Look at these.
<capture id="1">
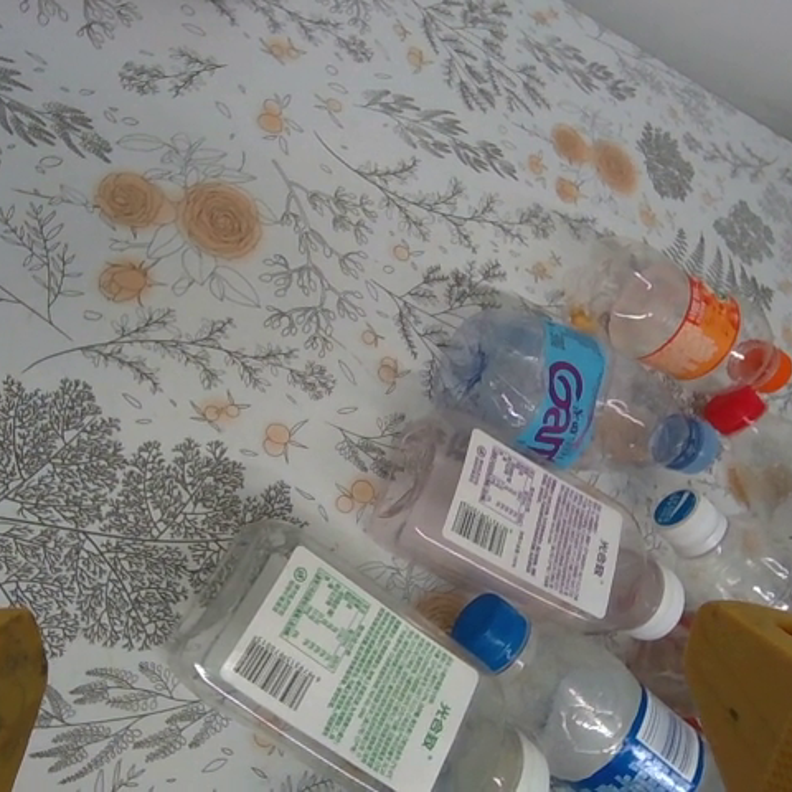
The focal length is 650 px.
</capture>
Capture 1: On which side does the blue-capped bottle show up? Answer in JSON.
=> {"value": "right"}
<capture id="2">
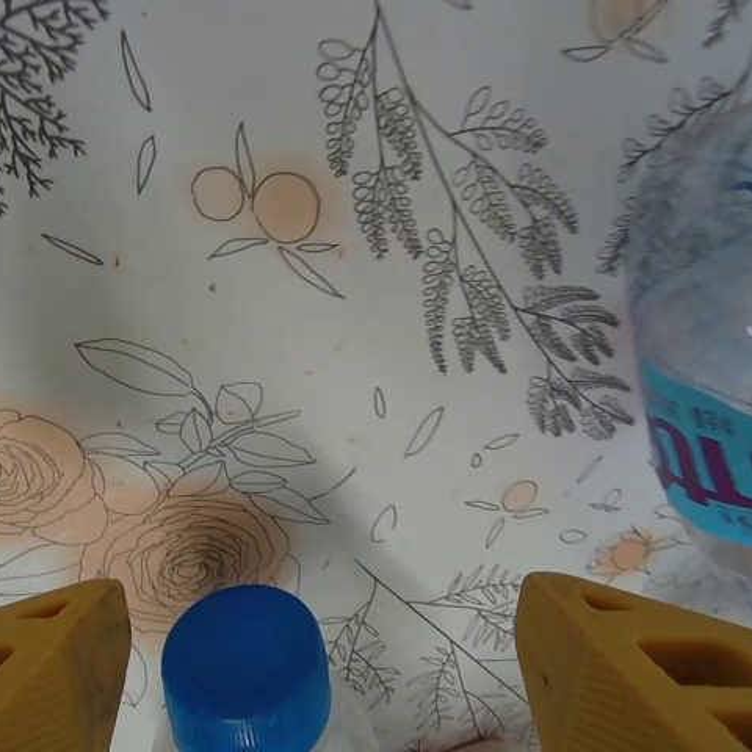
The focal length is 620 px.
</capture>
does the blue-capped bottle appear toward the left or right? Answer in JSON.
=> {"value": "left"}
